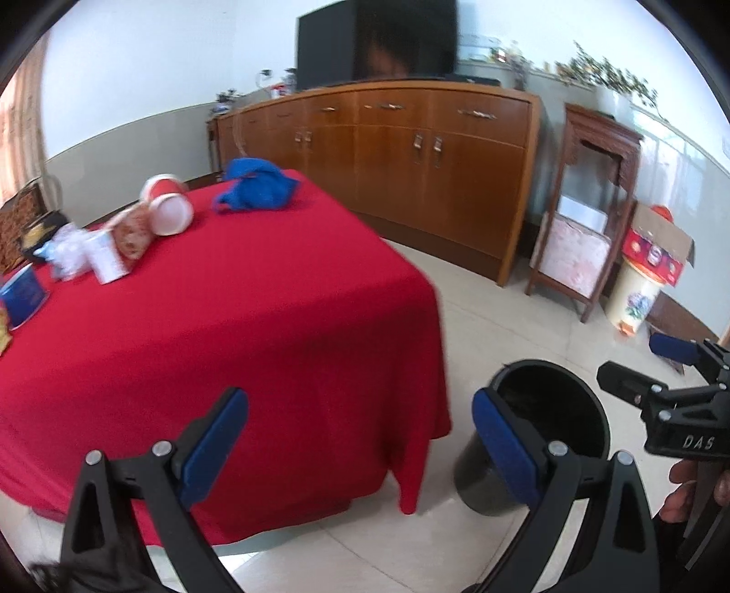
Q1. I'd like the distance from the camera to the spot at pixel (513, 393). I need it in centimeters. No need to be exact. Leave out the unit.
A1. 44

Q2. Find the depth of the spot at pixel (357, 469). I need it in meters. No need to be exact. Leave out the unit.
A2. 0.30

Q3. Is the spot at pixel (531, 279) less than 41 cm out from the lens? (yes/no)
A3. No

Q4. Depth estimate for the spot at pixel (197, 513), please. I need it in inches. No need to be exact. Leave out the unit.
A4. 9

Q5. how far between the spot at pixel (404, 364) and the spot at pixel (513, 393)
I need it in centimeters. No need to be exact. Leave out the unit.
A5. 36

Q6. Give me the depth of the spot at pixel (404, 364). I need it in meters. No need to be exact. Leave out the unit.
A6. 0.21

